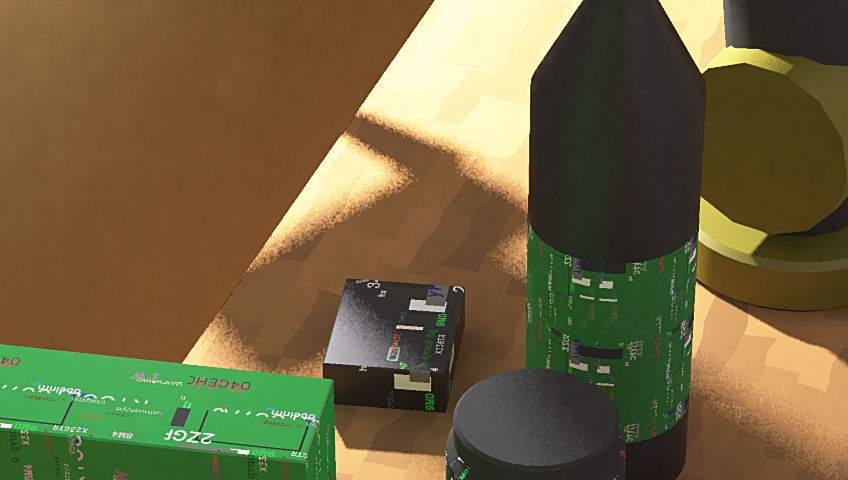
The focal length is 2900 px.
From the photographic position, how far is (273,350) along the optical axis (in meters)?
1.654

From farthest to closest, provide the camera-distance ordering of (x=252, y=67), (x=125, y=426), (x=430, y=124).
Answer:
1. (x=252, y=67)
2. (x=430, y=124)
3. (x=125, y=426)

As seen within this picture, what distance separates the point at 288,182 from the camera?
2.585 m

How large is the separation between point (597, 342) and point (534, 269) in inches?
1.95

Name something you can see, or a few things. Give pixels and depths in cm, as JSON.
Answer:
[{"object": "box", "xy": [395, 345], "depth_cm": 161.0}]

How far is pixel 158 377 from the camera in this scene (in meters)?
1.153

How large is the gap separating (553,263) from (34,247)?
2.304ft

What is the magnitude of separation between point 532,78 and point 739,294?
0.291 m

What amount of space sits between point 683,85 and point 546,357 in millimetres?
173

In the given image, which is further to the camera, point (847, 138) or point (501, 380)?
point (847, 138)

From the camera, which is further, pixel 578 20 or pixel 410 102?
pixel 410 102

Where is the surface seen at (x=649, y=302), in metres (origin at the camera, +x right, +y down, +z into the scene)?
(0.114, 0.032, 1.469)

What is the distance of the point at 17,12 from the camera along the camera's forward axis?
1980 mm

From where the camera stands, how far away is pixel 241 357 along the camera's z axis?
5.410 feet

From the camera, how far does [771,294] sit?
1674 millimetres

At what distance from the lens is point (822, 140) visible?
1613 mm

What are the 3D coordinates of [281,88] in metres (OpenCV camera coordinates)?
(-0.124, -0.132, 2.522)

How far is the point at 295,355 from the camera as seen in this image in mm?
1650
